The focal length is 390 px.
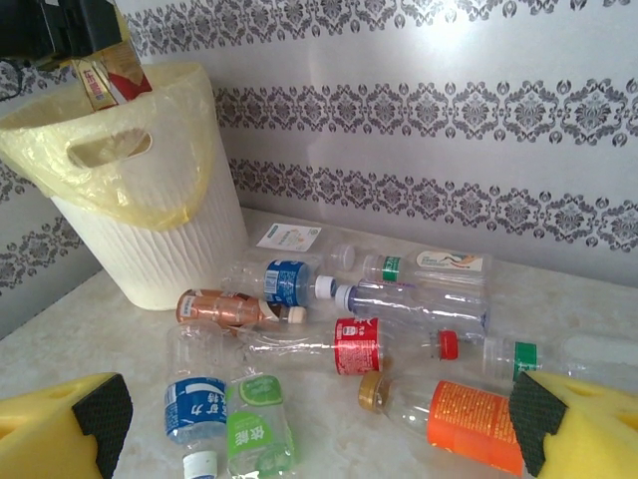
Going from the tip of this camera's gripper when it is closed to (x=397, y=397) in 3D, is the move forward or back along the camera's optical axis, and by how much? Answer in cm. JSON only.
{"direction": "forward", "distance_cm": 30.6}

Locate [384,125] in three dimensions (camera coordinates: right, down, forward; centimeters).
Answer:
(9.1, -16.6, 54.9)

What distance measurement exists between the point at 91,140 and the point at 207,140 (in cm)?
13.3

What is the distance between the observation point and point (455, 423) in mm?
325

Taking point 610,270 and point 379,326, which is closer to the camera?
point 379,326

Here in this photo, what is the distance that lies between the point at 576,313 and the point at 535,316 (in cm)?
4.5

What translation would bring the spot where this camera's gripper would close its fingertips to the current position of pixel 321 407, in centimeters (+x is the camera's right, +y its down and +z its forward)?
(0.2, 14.0, 32.6)

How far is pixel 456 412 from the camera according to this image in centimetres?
32.8

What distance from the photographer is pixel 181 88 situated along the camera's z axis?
0.448 meters

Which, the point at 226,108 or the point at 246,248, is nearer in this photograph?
the point at 246,248

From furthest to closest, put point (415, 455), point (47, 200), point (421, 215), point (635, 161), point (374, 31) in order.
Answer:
point (47, 200)
point (421, 215)
point (374, 31)
point (635, 161)
point (415, 455)

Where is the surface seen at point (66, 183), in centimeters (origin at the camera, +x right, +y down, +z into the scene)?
(-28.5, -6.8, 43.7)

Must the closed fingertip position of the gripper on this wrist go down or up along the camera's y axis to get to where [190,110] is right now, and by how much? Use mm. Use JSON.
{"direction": "up", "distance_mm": 192}

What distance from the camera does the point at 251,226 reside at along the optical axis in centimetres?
74.6

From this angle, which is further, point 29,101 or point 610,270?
point 29,101

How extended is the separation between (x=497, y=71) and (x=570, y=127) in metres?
0.101

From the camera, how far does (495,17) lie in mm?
406

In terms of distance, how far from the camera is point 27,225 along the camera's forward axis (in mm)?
667

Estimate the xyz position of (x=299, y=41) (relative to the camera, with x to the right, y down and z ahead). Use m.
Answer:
(-0.027, -0.282, 0.543)

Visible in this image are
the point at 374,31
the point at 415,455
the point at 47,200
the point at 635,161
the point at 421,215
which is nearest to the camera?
the point at 415,455

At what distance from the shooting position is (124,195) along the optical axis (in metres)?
0.455

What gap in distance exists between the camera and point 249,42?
58.7 centimetres

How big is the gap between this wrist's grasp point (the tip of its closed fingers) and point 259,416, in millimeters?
301

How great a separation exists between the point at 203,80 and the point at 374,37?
8.74 inches

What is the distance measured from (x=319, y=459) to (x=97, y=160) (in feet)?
1.281

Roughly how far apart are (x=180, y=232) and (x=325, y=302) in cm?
21.3

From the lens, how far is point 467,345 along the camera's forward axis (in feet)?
1.472
